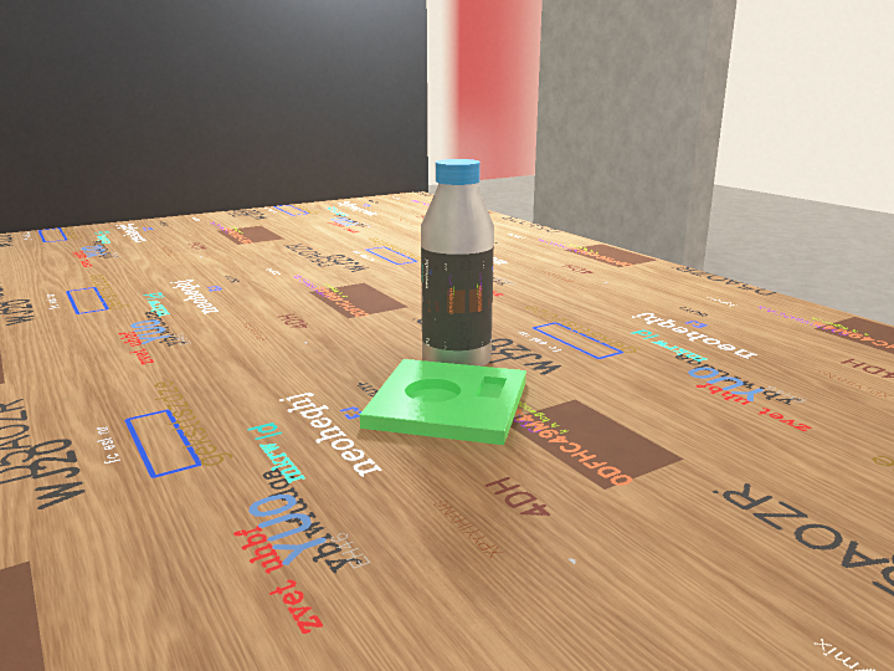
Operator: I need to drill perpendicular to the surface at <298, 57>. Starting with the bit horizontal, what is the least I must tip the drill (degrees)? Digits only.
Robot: 0
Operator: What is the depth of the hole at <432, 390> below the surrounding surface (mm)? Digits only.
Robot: 7
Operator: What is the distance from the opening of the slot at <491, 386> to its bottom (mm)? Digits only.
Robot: 5
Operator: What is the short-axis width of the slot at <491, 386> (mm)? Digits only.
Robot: 15
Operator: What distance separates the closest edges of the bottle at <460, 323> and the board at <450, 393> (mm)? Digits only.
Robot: 9
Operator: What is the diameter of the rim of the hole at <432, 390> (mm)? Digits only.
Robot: 36
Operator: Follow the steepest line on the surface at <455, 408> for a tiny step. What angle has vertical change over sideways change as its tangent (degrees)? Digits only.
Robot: 0
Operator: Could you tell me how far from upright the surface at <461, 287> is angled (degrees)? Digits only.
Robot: 0
